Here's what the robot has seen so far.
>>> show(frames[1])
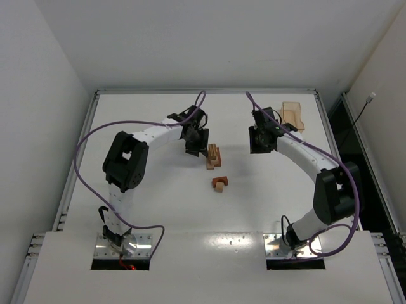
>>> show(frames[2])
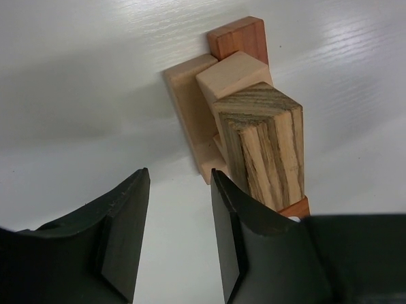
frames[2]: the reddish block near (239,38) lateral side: Right.
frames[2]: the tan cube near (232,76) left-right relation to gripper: Right.
